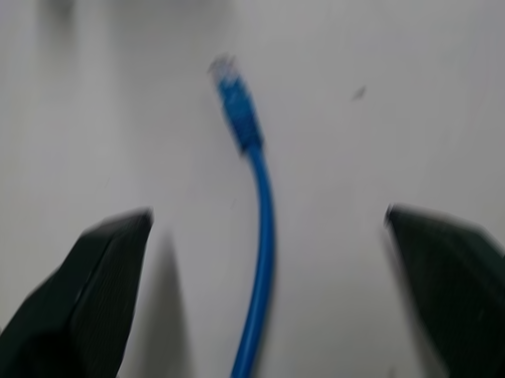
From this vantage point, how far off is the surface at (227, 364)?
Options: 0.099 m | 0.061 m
0.099 m
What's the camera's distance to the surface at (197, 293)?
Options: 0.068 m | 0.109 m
0.109 m
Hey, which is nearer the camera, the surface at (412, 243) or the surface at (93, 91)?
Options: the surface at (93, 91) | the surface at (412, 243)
the surface at (412, 243)
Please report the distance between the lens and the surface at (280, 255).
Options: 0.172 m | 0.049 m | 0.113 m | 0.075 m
0.113 m
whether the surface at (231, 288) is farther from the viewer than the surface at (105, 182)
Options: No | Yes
No
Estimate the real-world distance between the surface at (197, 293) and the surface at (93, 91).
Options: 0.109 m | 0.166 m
0.109 m
